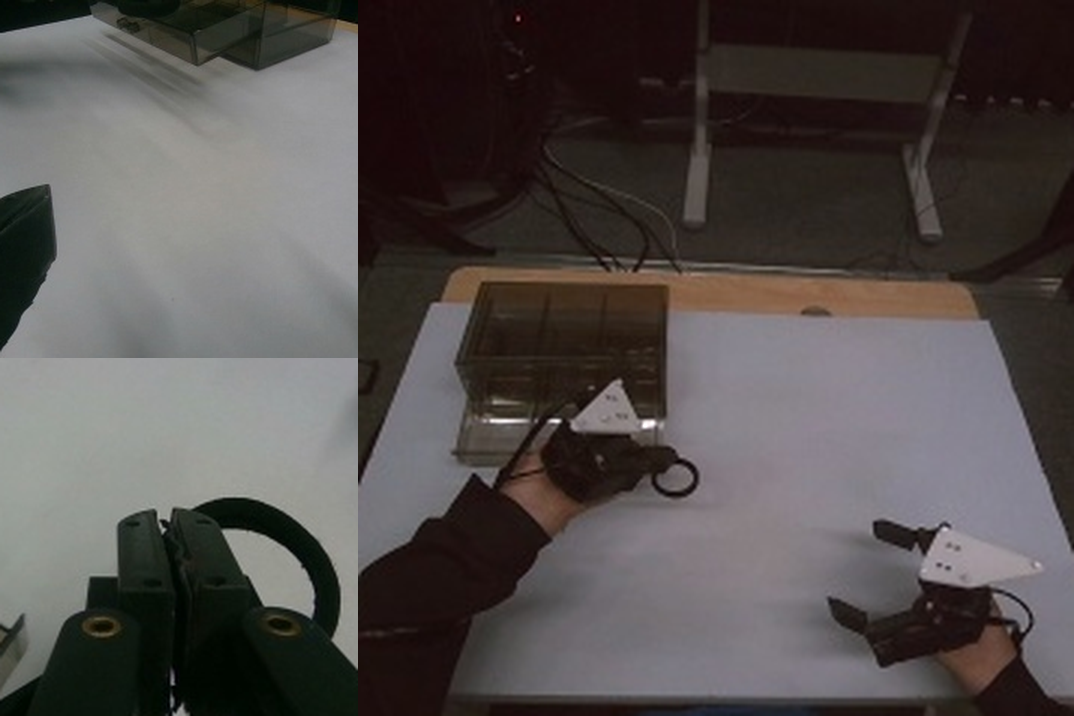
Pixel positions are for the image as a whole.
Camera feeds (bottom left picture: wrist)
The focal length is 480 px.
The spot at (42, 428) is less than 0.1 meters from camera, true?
no
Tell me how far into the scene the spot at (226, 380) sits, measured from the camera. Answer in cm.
Somewhere near 29.9 centimeters.
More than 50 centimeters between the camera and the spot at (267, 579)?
no
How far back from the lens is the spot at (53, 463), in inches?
Around 9.6 inches.
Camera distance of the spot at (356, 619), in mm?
Somewhere near 220 millimeters.
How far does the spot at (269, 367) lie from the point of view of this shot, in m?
The spot at (269, 367) sits about 0.310 meters away.
